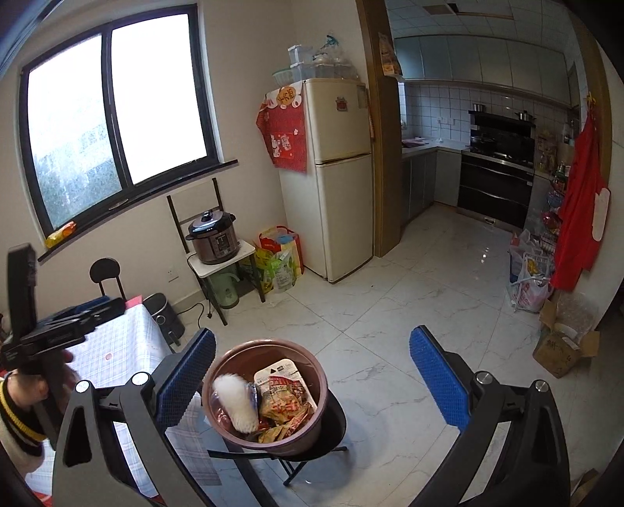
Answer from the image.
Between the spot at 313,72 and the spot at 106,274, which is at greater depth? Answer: spot at 313,72
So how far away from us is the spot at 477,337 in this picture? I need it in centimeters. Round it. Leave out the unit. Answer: 112
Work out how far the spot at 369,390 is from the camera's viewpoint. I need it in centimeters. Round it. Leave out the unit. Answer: 101
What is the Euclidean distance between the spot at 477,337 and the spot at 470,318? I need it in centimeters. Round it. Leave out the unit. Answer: 16
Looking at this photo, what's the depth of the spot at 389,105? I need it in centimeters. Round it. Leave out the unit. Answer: 134
